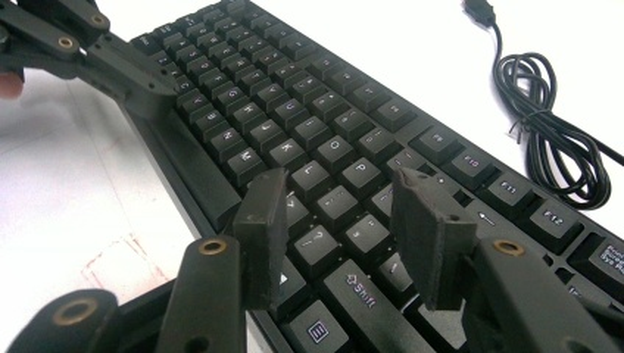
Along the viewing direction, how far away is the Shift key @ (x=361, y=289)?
about 11.7 cm
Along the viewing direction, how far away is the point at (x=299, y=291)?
about 11.9 cm
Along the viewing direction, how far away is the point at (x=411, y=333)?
about 10.7 cm
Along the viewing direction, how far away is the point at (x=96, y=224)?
about 16.5 cm
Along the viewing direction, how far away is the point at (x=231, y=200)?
about 14.5 cm
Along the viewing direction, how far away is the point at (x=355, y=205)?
about 13.7 cm
